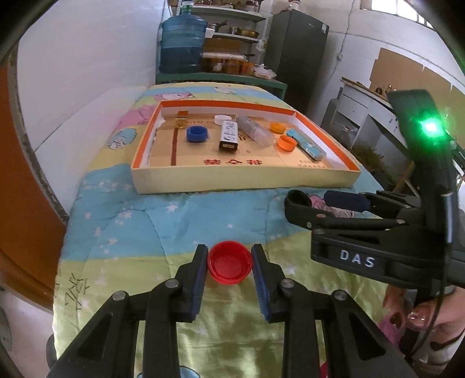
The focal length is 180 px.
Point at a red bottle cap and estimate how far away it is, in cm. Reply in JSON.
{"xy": [229, 266], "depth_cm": 11.9}
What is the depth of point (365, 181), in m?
0.261
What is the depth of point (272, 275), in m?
0.085
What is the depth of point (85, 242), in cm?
11.9
